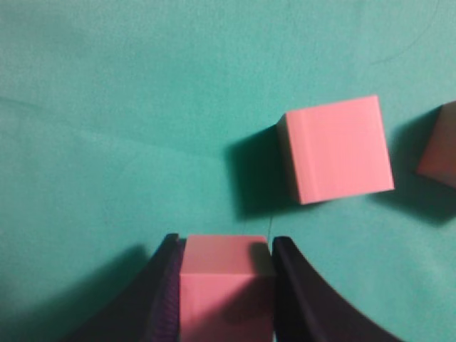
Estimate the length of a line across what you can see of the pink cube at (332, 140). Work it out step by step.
True size ≈ 3.0 cm
Endpoints: (326, 105), (343, 196)
Apparent size = √((343 − 326)² + (196 − 105)²) = 93 px
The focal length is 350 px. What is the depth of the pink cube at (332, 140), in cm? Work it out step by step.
Depth = focal length × true size ÷ apparent size = 350 × 3.0 ÷ 93 = 11.3 cm
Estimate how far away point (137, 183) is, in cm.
14.6
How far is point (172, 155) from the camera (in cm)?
14.6
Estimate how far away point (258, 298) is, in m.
0.097
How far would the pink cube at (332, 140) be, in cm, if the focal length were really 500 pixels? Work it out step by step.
Depth = focal length × true size ÷ apparent size = 500 × 3.0 ÷ 93 = 16.1 cm
